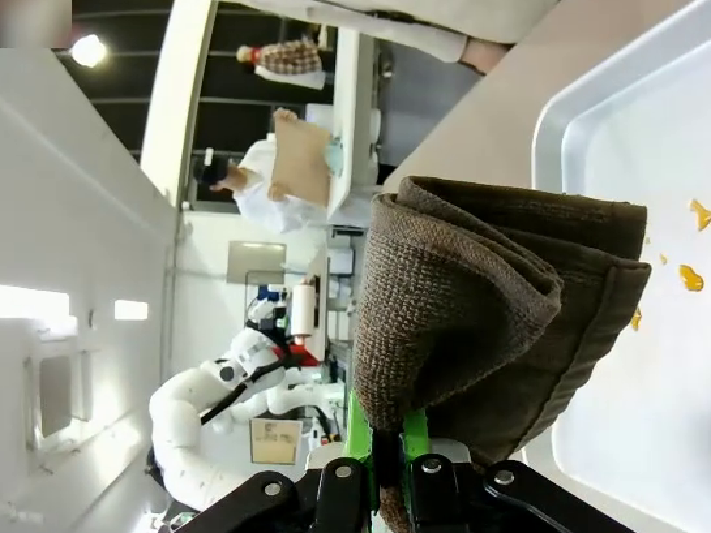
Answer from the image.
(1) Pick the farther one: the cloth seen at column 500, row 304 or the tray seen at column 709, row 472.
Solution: The tray.
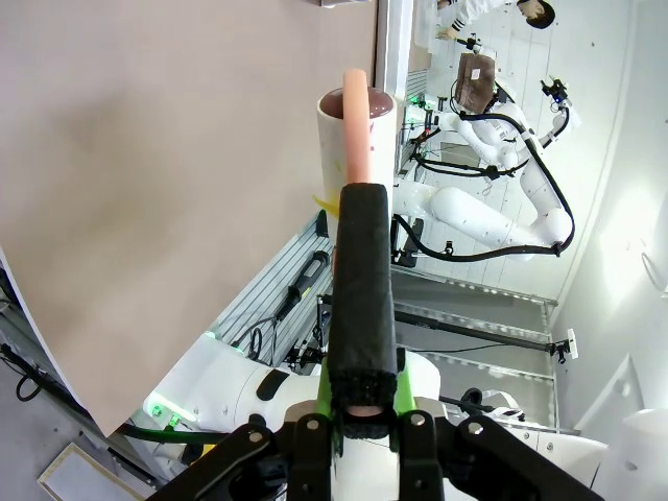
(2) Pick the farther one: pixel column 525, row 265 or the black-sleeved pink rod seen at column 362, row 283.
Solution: Pixel column 525, row 265.
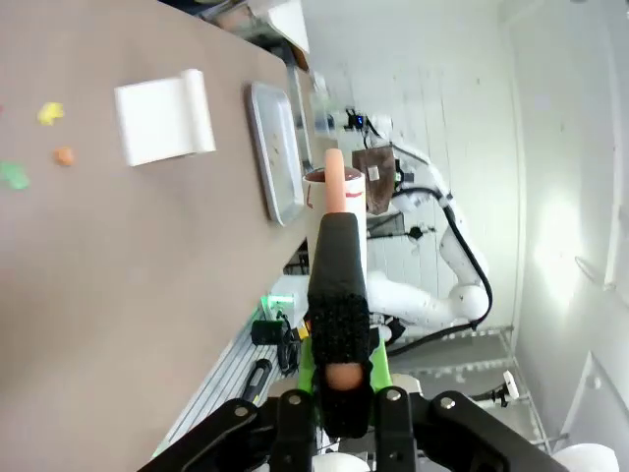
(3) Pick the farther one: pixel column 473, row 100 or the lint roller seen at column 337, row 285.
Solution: Pixel column 473, row 100.
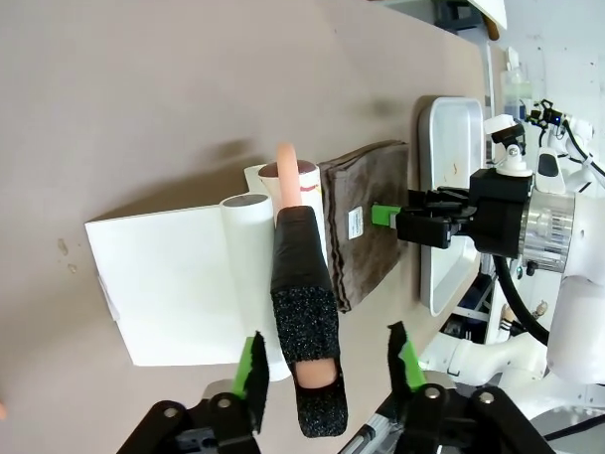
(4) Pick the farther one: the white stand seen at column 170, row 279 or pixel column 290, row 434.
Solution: Pixel column 290, row 434.
